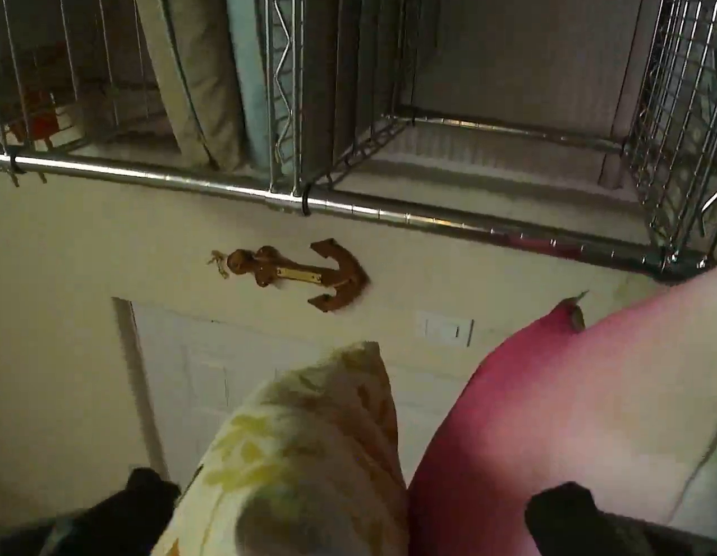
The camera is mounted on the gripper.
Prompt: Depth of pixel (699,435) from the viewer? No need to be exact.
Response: 14 cm

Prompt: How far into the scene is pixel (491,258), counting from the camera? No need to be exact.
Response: 102 cm

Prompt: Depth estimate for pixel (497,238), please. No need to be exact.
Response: 48 cm

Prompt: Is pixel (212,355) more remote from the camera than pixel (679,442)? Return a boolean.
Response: true

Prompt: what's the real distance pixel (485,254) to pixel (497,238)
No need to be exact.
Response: 56 cm

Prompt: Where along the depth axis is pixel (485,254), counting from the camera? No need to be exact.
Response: 102 cm

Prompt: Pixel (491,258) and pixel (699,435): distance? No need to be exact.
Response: 90 cm

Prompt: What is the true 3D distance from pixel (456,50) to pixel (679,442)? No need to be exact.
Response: 95 cm

